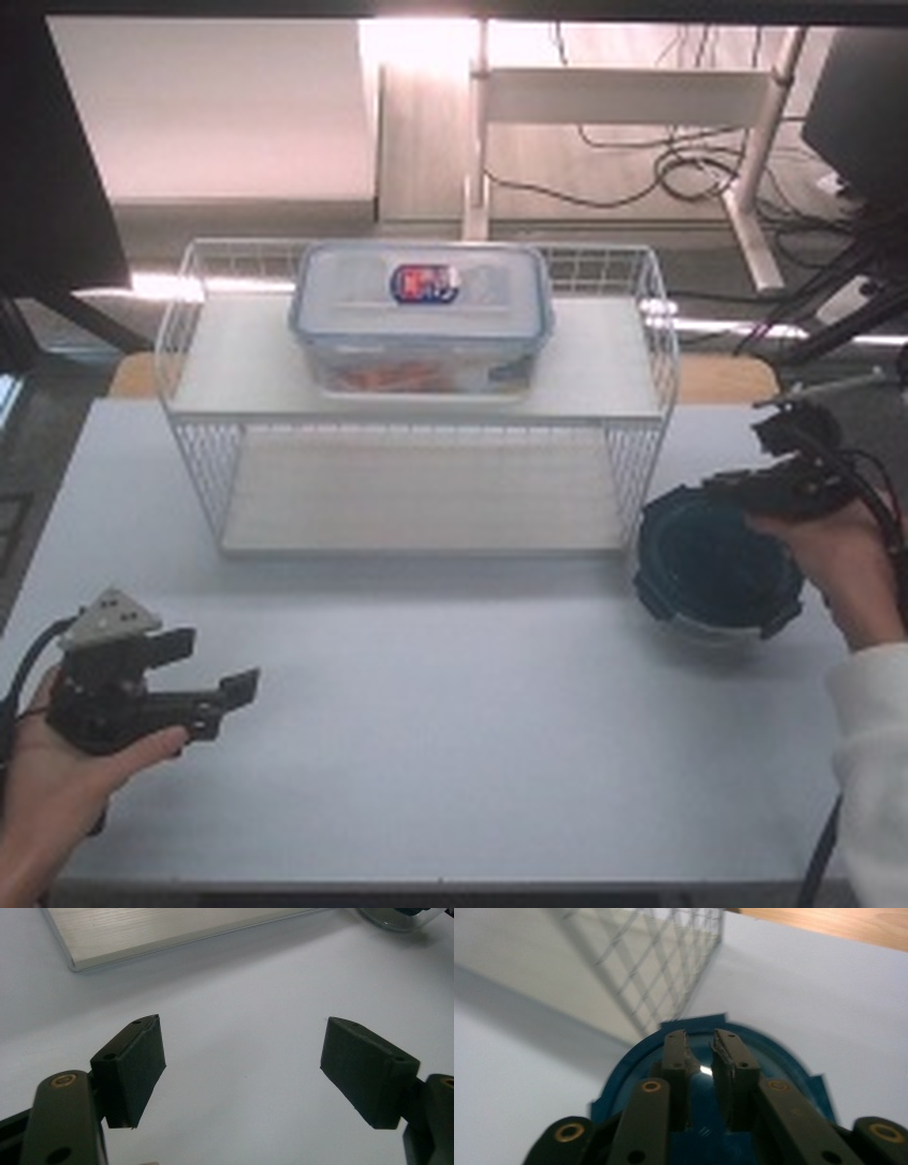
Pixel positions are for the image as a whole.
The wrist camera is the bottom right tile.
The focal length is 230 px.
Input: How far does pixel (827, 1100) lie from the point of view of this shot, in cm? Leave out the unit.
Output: 13.6
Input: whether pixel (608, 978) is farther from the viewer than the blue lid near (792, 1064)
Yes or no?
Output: yes
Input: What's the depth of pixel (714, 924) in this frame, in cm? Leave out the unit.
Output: 27.8
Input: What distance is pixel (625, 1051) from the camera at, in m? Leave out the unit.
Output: 0.243
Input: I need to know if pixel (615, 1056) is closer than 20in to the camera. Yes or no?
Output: yes
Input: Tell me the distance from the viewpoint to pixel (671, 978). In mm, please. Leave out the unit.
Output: 251
